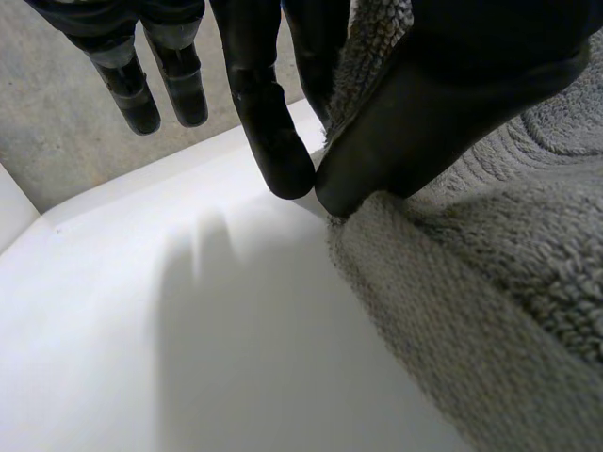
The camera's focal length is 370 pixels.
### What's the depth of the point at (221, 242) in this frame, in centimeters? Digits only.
19.6

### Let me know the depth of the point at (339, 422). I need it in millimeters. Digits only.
87

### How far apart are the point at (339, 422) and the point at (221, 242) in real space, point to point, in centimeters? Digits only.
12.7

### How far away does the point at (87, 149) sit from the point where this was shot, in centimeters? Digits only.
49.9

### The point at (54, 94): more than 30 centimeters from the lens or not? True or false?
True.

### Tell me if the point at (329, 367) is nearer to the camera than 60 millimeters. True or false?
False.

